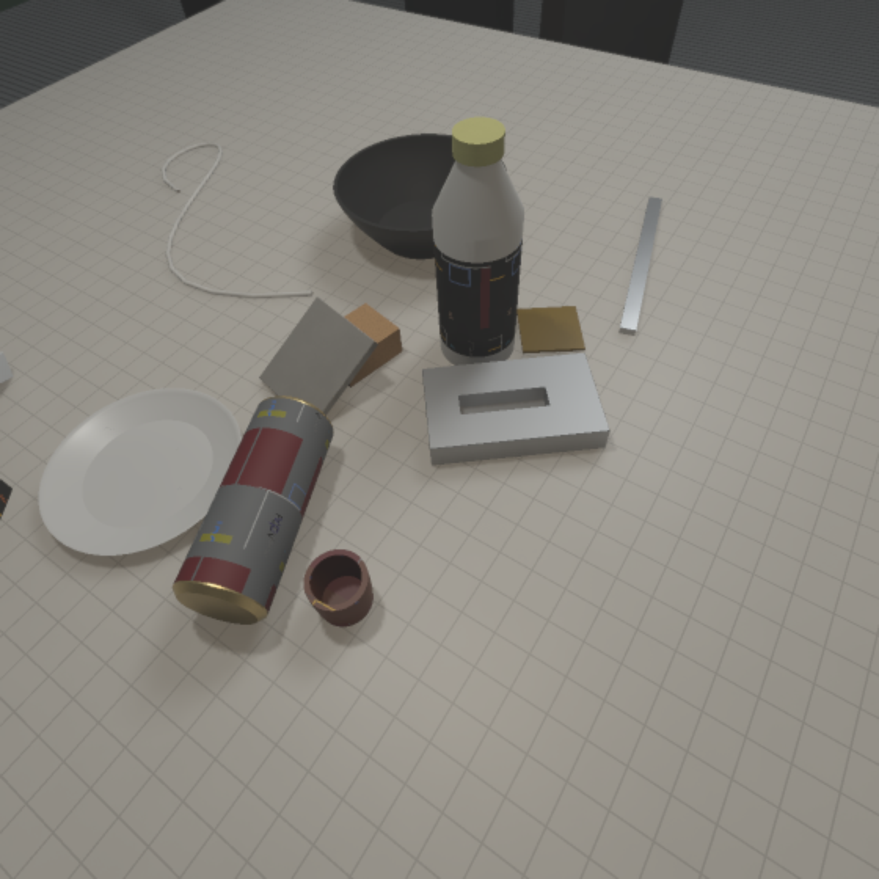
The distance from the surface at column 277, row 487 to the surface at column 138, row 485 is 125 mm.
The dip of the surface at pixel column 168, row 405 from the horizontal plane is 22°.
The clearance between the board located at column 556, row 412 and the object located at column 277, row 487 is 63 mm.
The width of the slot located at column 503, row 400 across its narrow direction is 17 mm.
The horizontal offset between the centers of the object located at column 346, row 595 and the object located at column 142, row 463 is 173 mm.
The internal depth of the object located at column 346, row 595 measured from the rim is 28 mm.
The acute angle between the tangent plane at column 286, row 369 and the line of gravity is 60°.
